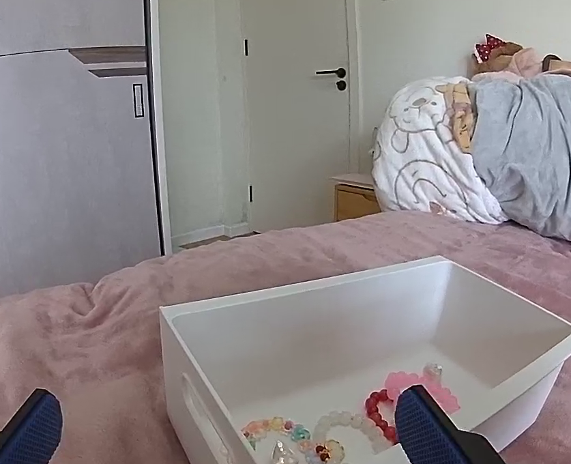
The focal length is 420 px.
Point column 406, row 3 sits 5.4 feet from the camera.
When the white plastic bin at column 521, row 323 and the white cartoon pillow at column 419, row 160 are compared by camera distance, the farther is the white cartoon pillow.
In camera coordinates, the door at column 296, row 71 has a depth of 7.3 feet.
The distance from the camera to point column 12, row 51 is 3.8 feet.
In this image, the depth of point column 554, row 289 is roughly 2.0 feet.
